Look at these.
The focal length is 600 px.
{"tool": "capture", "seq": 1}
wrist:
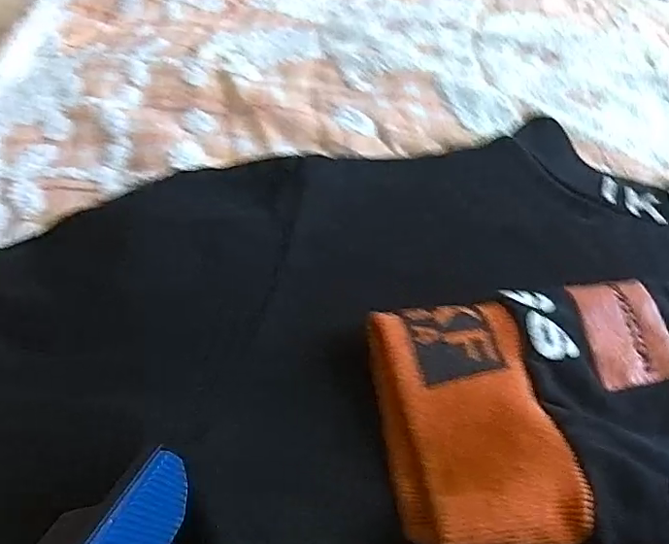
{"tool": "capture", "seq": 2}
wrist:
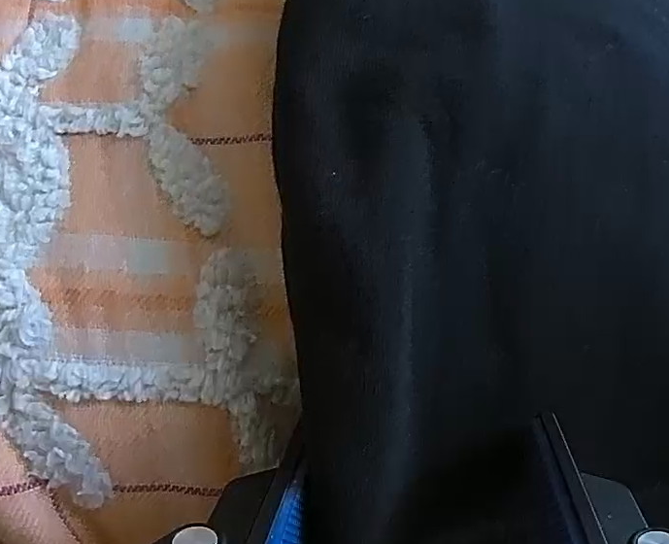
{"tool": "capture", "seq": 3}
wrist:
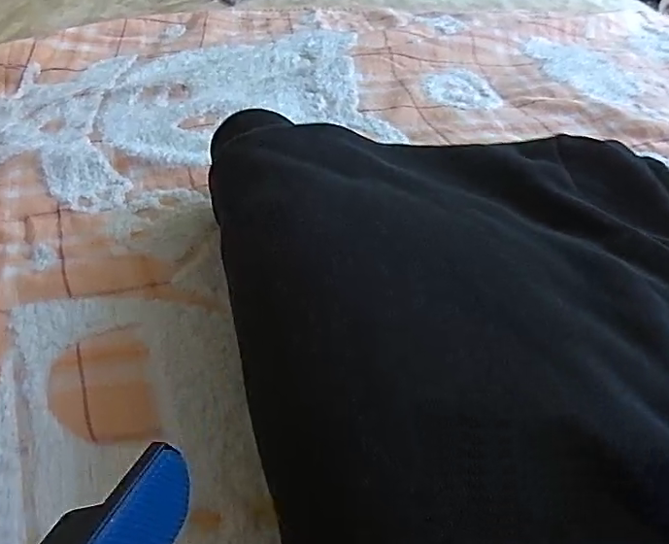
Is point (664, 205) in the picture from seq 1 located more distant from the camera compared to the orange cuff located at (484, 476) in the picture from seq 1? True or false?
True.
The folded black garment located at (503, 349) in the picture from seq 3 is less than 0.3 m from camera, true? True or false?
True.
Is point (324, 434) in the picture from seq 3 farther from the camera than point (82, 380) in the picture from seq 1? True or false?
False.
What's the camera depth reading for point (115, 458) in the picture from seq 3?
0.197 m.
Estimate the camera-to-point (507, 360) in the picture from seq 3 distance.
0.145 m.
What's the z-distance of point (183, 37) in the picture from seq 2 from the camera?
0.135 m.
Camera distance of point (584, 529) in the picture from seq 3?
0.116 m.
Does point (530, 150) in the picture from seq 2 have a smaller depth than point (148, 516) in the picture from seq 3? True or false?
False.
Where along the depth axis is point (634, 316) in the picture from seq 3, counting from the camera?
0.165 m.
